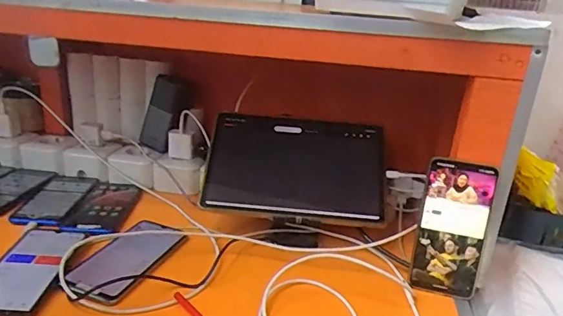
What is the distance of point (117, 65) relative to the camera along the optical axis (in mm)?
879

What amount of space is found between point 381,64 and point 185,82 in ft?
1.25

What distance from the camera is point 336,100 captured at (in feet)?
3.04

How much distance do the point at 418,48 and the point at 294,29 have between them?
137 mm

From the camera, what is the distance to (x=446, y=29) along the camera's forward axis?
1.612ft

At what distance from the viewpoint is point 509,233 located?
0.71m

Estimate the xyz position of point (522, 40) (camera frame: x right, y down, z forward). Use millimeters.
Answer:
(252, -122, 491)

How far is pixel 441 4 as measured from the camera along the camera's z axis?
50.3 cm

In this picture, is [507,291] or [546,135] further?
[546,135]

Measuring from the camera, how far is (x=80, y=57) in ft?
2.87

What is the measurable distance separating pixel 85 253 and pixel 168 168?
262 millimetres

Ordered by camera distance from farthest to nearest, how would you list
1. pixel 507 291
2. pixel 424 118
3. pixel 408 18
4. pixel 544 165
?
pixel 424 118
pixel 544 165
pixel 507 291
pixel 408 18

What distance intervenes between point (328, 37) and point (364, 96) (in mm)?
435

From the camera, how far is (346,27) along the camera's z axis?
525 millimetres

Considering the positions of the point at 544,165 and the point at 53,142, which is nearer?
the point at 544,165

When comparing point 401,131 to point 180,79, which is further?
point 401,131

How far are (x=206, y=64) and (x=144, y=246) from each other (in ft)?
0.98

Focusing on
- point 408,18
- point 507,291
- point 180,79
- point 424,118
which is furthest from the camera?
point 424,118

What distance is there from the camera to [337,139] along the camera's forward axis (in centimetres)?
71.9

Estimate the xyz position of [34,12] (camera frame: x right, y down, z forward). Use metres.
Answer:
(-0.290, -0.171, 0.552)

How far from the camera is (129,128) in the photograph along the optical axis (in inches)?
35.73

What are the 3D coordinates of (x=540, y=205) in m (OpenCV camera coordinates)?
(0.367, 0.067, 0.667)

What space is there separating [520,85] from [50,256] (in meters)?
0.57
